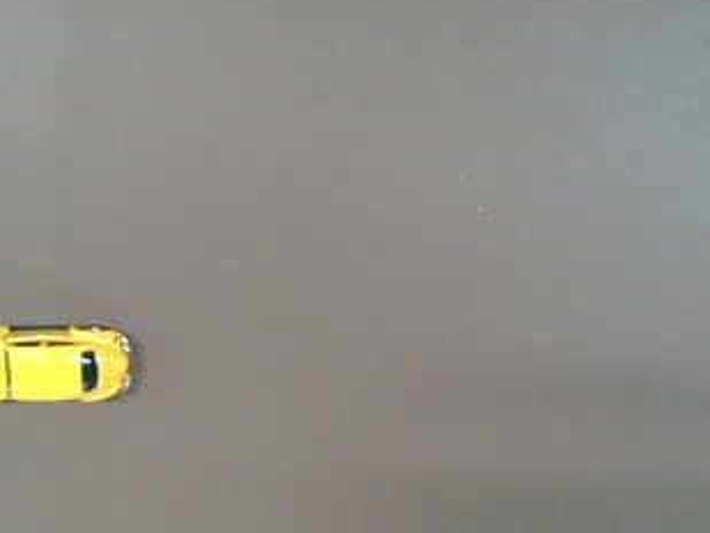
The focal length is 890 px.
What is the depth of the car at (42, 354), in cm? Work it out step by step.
True size ≈ 4.6 cm
Opposite edges: (42, 327), (42, 403)
Apparent size = 403 - 327 = 76 px
Depth = focal length × true size / apparent size = 890 × 4.6 / 76 = 53.9 cm
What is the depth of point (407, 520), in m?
0.582
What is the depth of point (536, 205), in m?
0.541
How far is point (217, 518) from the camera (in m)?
0.583
